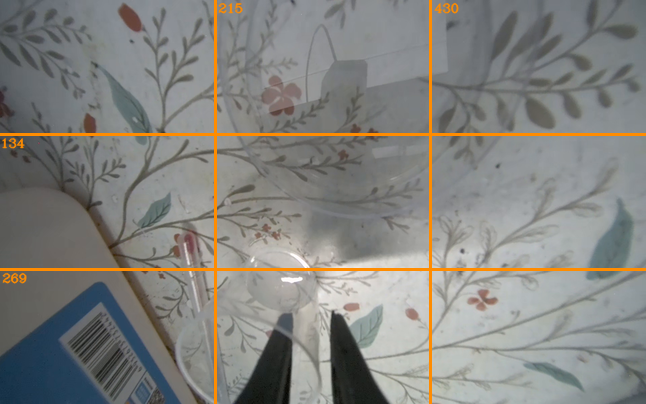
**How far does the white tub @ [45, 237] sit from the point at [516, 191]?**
Roughly 0.201 meters.

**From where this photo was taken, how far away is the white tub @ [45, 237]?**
Roughly 0.100 meters.

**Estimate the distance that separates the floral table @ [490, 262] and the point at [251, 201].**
Roughly 0.112 meters.

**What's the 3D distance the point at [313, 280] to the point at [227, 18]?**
Roughly 0.112 meters.

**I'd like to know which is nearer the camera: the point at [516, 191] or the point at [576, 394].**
The point at [516, 191].

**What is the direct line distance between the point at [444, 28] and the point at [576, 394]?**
Roughly 0.184 meters.

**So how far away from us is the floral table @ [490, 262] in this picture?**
Roughly 0.102 meters.

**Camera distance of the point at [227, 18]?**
Roughly 0.083 meters.

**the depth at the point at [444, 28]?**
Roughly 0.075 meters.

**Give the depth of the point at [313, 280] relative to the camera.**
Roughly 0.118 meters.

